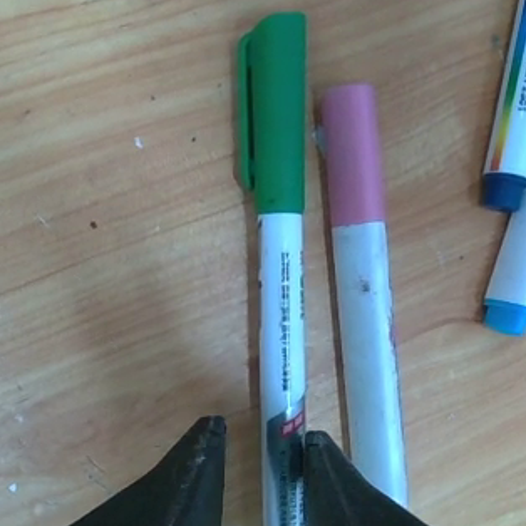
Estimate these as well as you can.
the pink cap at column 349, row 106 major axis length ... 3.0 cm
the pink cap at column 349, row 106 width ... 1.2 cm
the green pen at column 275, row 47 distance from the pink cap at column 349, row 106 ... 2.0 cm
